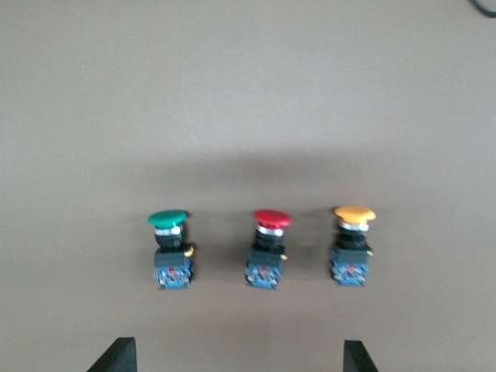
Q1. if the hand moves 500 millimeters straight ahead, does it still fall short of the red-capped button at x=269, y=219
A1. no

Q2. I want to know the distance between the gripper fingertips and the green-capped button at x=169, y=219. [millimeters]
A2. around 218 millimeters

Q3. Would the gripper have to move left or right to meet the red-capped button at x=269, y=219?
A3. right

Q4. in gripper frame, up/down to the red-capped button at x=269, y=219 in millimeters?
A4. up: 38 millimeters

